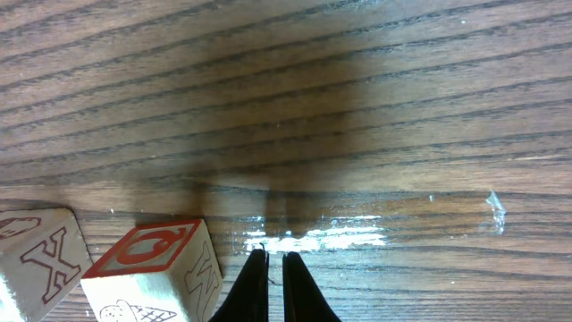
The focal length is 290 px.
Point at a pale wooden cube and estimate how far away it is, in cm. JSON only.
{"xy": [154, 281], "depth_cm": 8.2}
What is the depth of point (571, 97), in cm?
8.3
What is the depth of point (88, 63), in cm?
9.3
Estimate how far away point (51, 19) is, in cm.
8.9
